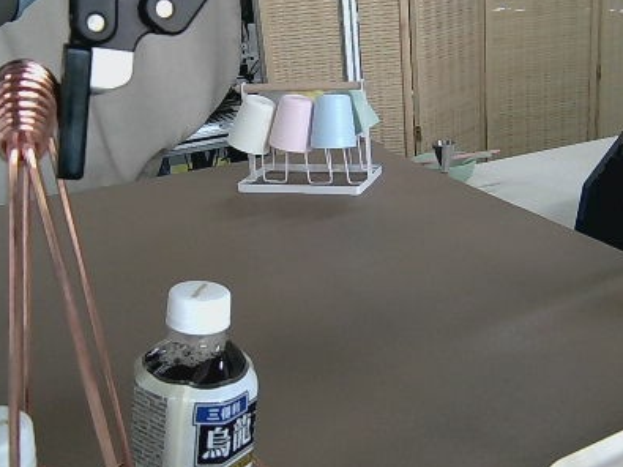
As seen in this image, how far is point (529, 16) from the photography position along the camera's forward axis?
2.24m

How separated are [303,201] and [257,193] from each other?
10.3 centimetres

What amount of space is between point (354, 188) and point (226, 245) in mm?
272

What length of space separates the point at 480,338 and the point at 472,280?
0.14m

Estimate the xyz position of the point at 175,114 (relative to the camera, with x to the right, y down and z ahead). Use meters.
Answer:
(-0.364, -0.319, 1.944)

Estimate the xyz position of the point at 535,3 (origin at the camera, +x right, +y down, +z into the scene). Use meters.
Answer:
(0.685, -0.703, 2.233)

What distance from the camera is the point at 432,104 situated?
6.751 ft

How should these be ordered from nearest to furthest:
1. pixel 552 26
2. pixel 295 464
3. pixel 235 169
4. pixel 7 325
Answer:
pixel 295 464, pixel 7 325, pixel 235 169, pixel 552 26

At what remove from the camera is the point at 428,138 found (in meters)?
2.06

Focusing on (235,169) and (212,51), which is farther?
(212,51)

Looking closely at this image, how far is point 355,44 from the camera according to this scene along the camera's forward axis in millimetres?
1461

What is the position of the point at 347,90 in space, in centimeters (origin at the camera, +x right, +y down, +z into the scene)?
(6.1, -24.0, 122.2)

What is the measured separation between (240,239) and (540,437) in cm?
57.6

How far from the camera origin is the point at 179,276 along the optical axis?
93.6 cm

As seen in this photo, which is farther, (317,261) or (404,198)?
(404,198)

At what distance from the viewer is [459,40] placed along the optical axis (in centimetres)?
211.7

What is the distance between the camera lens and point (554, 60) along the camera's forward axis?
2.31m

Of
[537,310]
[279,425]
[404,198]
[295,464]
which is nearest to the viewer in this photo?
[295,464]

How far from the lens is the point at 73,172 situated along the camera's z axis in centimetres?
20.6

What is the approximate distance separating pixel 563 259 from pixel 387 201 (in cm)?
33.6

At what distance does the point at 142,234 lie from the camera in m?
1.11

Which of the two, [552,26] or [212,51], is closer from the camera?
[212,51]

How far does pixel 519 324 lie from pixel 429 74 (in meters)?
1.40
